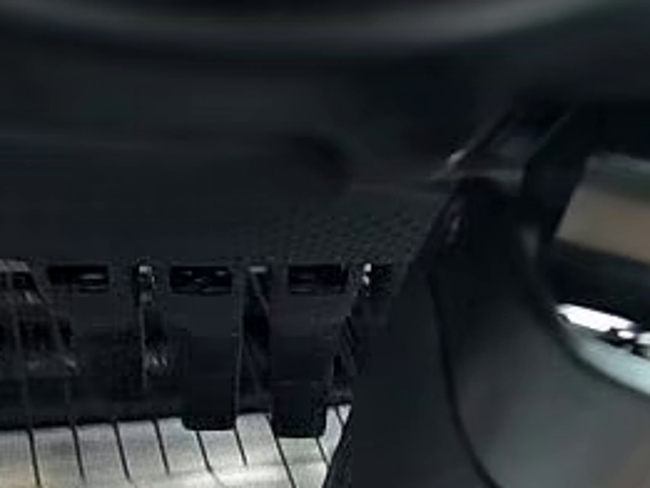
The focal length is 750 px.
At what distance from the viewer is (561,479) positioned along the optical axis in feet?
0.167

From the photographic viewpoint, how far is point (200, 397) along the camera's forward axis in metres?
0.150

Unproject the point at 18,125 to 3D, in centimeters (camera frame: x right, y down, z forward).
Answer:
(-2.2, -0.8, 5.4)

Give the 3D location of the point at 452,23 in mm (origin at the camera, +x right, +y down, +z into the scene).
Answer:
(7, -13, 50)

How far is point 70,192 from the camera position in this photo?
6.6 centimetres

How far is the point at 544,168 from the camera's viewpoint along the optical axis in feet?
0.190

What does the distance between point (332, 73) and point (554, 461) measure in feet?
0.098

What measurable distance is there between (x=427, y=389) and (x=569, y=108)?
0.072 ft

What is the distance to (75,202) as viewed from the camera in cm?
6.8

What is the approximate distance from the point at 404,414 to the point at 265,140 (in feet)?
0.077

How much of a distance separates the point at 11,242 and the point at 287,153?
3.6cm

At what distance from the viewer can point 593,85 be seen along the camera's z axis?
0.055 m

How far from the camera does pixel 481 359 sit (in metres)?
0.054

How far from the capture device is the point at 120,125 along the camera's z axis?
55 mm

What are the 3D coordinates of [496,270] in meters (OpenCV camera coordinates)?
(0.012, 0.002, 0.056)

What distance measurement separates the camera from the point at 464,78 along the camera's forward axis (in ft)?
0.175
